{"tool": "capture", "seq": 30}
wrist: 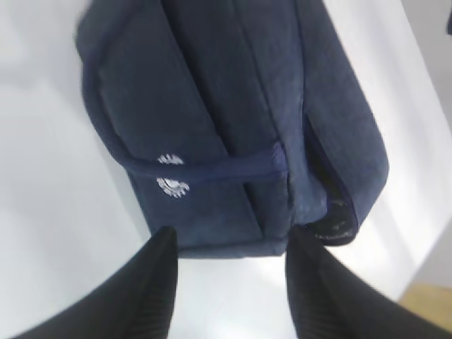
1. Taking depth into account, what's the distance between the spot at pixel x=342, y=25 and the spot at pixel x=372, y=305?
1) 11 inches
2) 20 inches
2
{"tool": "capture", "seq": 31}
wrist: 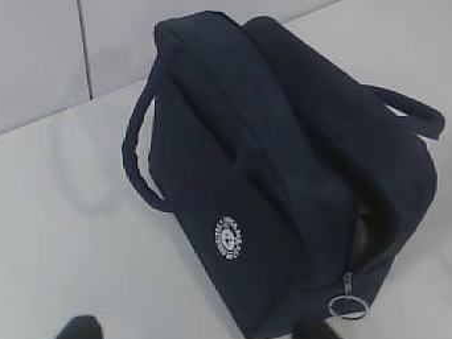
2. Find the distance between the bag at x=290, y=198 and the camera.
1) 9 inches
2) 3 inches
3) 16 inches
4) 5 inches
3
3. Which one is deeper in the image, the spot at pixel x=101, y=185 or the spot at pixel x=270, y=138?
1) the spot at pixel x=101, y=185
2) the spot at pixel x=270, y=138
1
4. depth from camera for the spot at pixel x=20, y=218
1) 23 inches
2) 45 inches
1
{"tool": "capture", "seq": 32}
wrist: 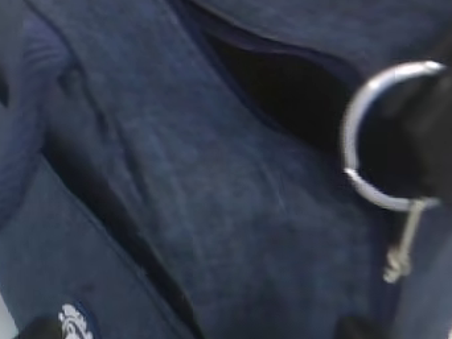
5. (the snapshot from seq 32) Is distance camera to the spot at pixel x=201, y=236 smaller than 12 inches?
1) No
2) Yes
2
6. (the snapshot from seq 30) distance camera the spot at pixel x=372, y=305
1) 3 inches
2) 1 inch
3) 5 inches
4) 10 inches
1
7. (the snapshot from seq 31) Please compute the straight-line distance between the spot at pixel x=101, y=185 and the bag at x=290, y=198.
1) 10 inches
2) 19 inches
1
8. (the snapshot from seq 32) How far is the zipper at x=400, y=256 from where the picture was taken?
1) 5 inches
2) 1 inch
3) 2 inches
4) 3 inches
1
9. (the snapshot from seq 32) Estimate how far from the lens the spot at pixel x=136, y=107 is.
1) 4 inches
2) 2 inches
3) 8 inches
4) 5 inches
4
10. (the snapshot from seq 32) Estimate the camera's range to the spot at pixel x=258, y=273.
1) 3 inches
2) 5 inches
2
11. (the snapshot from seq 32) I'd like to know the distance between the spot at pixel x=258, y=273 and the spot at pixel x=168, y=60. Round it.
2 inches.
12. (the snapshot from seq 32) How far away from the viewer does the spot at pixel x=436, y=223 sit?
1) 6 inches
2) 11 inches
1
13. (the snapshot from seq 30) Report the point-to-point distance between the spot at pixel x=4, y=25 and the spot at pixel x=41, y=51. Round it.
1 inch.
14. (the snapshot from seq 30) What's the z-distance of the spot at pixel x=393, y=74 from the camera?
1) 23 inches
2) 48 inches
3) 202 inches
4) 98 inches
1
